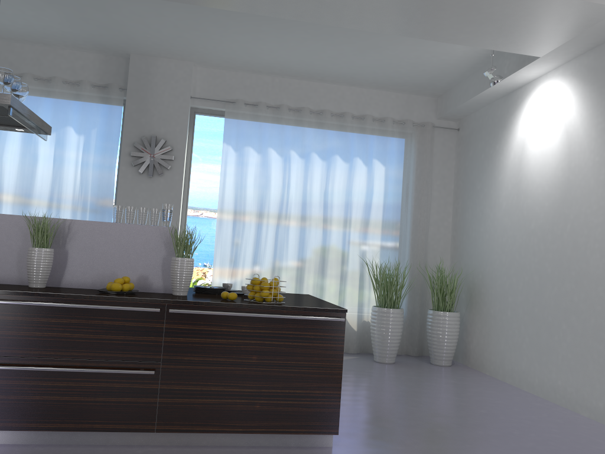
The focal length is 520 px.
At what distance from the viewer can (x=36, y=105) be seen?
6.24 metres

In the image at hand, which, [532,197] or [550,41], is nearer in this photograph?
[550,41]

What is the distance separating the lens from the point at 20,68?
6279mm

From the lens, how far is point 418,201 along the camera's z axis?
7008 mm

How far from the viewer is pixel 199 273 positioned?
6649 mm

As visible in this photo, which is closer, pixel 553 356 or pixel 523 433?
pixel 523 433

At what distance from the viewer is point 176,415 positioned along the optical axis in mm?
3038

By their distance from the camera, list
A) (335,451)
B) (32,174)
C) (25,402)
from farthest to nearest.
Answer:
1. (32,174)
2. (335,451)
3. (25,402)

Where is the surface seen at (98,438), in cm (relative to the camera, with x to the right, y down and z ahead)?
(-117, 122, 301)

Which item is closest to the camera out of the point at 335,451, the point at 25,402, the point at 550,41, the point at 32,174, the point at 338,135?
the point at 25,402

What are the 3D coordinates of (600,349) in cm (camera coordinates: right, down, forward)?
(245, 100, 430)

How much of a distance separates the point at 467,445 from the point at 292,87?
487 centimetres

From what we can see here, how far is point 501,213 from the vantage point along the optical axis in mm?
5940

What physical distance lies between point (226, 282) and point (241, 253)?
398 millimetres

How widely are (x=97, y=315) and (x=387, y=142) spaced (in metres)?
4.84

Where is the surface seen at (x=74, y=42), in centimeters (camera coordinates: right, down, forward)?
(-267, -216, 615)

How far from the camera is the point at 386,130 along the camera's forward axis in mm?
6942

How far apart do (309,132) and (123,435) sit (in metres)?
4.61

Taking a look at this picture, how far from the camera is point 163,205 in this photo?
3.57 m

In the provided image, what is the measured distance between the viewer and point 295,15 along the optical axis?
444 centimetres

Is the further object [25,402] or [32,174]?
[32,174]

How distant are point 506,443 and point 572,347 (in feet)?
4.96

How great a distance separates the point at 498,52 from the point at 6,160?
570 centimetres
